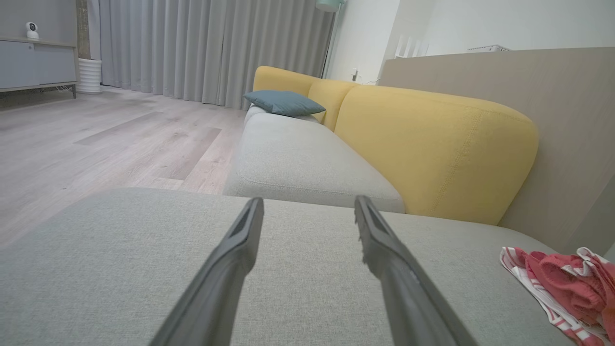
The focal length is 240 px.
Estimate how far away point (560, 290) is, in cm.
32.8
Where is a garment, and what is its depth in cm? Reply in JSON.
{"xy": [520, 265], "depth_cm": 39.7}
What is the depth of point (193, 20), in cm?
299.4
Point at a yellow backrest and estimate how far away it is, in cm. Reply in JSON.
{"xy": [449, 144], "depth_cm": 67.7}
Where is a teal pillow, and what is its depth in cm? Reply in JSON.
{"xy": [287, 104], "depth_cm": 167.1}
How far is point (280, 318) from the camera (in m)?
0.242
